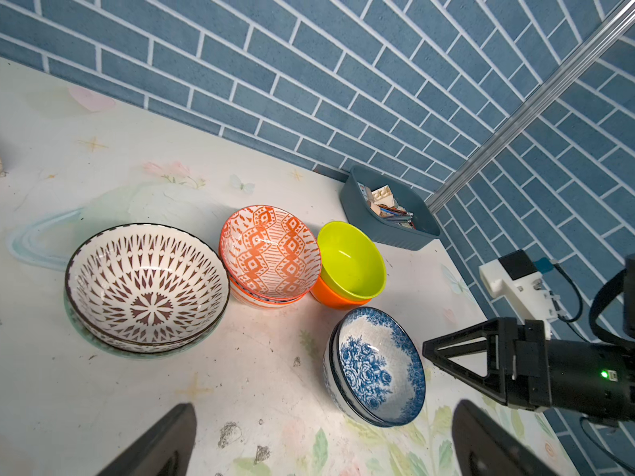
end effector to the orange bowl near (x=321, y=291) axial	23 cm
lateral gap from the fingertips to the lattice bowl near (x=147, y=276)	17 cm left
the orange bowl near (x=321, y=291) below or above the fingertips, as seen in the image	above
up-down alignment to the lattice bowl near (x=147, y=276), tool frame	5 cm down
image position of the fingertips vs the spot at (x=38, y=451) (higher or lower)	higher
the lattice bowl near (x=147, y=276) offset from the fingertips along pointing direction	16 cm
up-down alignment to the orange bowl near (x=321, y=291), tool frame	11 cm down
